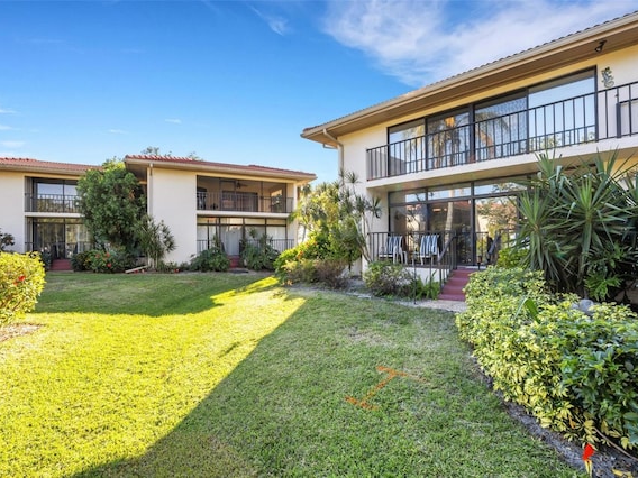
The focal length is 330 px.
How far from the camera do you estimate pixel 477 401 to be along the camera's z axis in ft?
11.5

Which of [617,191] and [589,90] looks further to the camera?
[589,90]

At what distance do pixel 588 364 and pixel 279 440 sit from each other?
8.96 ft

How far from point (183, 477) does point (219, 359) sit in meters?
2.55

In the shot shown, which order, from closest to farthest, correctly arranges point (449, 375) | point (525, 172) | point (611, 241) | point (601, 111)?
point (449, 375), point (611, 241), point (601, 111), point (525, 172)

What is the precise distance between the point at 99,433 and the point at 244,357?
7.13 ft

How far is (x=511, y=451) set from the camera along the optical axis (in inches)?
108

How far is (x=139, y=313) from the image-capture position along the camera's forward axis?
8.63 m

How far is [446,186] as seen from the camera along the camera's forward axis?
11.5 m

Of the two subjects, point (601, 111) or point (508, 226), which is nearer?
point (601, 111)

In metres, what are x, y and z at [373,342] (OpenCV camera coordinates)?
(0.89, 1.71, 5.40)

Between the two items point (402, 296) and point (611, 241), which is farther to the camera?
point (402, 296)

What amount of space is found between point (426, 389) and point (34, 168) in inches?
940

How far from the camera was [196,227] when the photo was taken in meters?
19.1

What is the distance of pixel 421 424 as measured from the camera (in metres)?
3.21

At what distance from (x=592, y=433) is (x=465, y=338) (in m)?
2.51

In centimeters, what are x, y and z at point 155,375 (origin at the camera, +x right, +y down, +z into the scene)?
(-247, 206, 495)

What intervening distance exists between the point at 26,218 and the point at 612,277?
26.7 metres

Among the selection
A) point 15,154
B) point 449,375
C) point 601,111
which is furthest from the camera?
point 15,154

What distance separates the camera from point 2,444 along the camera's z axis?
11.0 ft

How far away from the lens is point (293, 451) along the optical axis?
3.08 metres

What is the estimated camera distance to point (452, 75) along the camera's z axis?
31.8ft

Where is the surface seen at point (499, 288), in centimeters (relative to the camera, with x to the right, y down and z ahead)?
(285, 79, 520)
